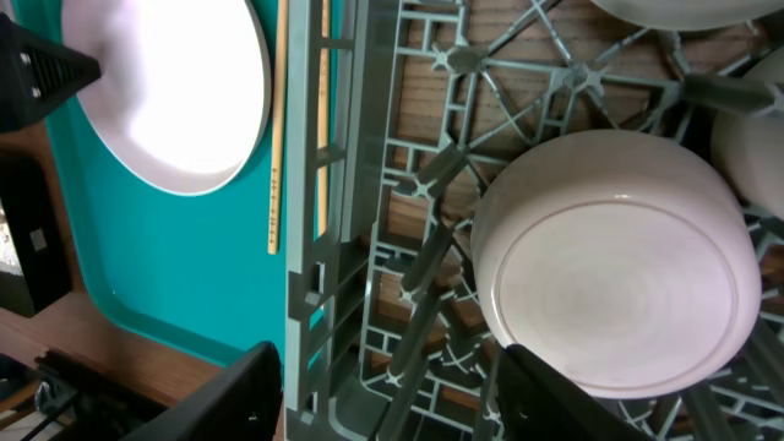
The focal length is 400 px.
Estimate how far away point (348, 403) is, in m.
0.294
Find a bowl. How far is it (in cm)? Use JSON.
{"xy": [616, 268], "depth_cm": 14.4}
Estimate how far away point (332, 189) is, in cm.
21.4
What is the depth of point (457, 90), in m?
0.223
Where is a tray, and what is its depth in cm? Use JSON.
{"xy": [184, 275], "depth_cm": 38.0}
